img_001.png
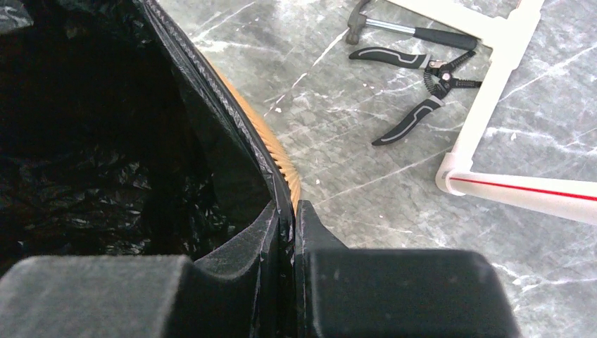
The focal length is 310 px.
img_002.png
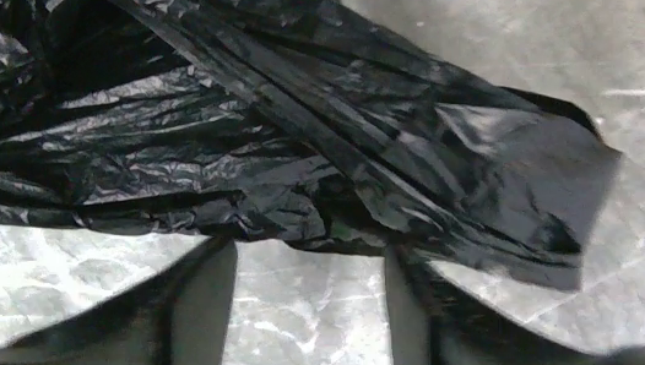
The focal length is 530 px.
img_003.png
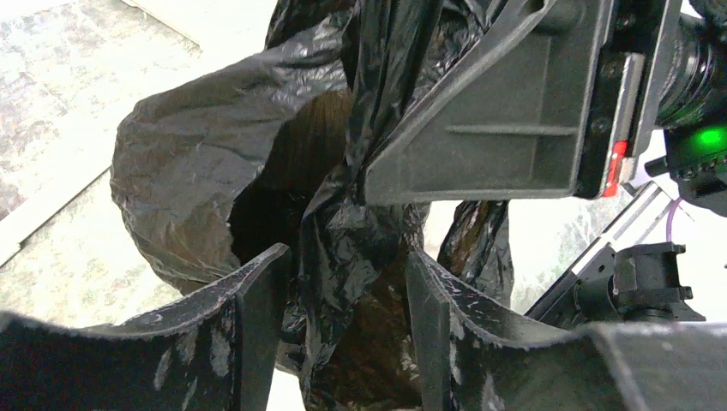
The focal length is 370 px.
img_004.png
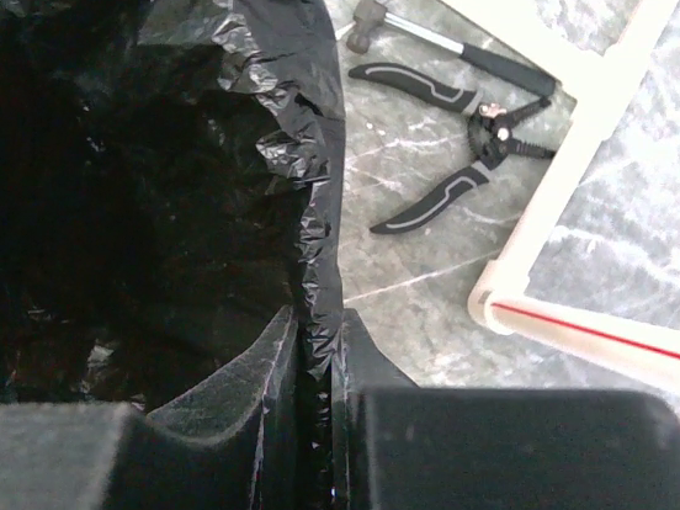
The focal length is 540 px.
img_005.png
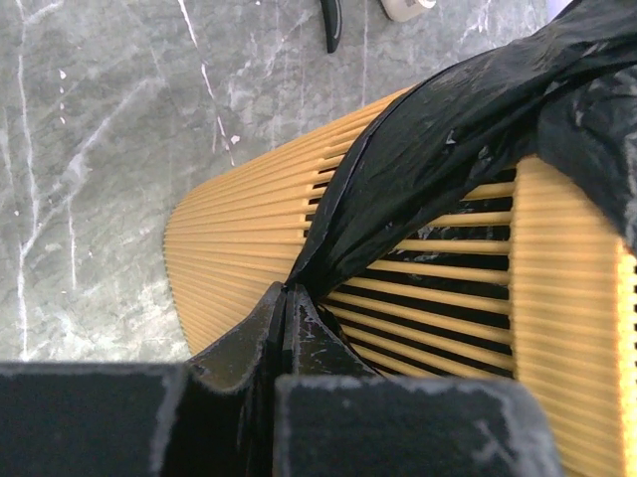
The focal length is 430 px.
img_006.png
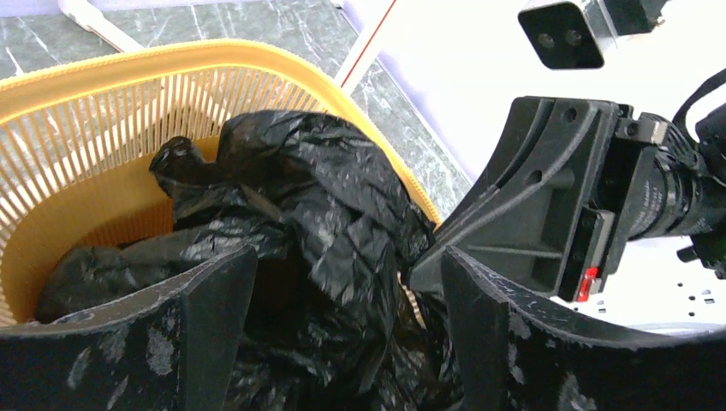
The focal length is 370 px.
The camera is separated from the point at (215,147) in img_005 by 342 millimetres.
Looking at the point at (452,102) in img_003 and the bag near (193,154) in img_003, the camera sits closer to the point at (452,102) in img_003.
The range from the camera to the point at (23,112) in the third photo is 432 millimetres.
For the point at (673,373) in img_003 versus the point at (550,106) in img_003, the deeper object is the point at (550,106) in img_003.
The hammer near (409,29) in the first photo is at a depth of 396 millimetres.
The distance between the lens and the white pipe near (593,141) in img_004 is 409 millimetres.
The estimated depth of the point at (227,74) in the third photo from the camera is 148 millimetres.
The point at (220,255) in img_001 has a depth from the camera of 79 millimetres.
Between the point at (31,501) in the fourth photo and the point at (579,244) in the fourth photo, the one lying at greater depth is the point at (579,244) in the fourth photo.
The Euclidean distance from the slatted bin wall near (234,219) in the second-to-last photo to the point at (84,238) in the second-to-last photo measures 128 millimetres.
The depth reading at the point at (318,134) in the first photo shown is 419 millimetres.
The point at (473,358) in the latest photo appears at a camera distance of 103 millimetres.
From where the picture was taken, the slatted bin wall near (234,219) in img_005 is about 228 millimetres away.
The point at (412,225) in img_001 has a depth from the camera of 415 millimetres.
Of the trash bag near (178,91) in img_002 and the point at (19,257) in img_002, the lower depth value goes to the trash bag near (178,91) in img_002.
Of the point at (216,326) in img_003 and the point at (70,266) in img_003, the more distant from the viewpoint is the point at (70,266) in img_003.
